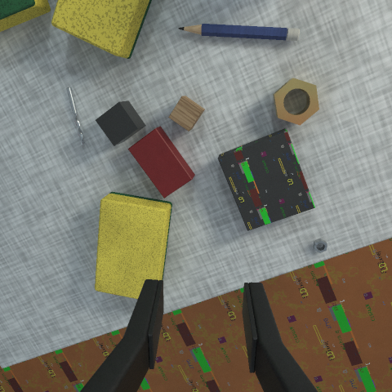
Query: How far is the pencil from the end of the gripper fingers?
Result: Roughly 28.9cm
